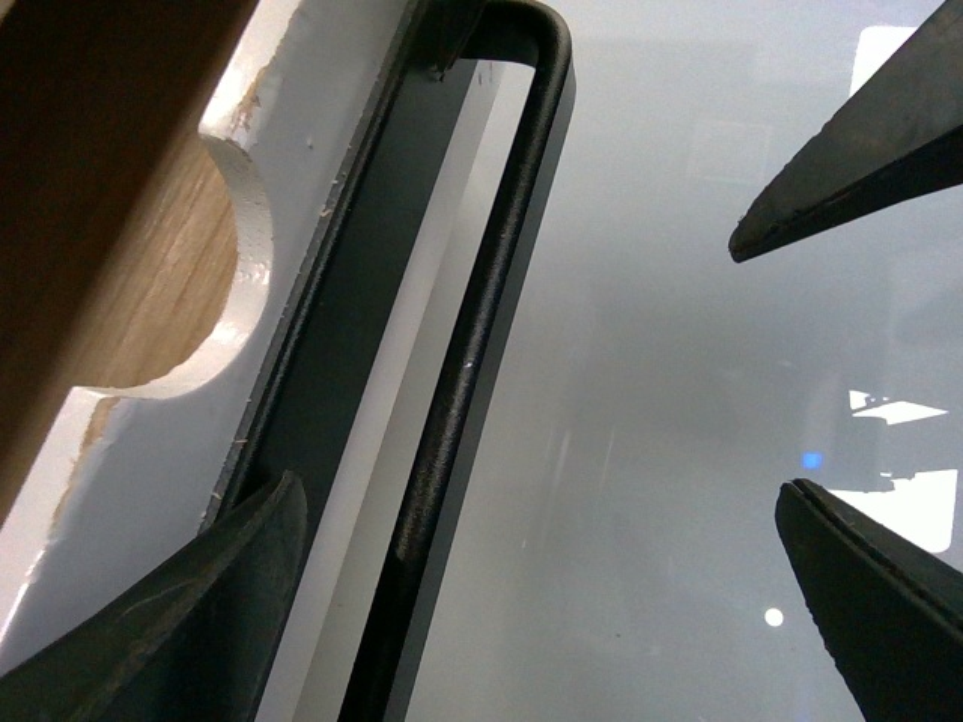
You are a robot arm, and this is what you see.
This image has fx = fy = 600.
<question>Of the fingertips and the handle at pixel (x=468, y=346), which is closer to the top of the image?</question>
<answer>the handle at pixel (x=468, y=346)</answer>
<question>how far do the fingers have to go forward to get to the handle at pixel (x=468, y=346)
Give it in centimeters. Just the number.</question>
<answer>1.2</answer>
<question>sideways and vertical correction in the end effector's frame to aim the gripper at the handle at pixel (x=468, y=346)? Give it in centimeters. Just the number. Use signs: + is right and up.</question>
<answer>-1.1, 2.2</answer>
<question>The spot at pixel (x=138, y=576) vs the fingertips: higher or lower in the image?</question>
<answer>lower</answer>
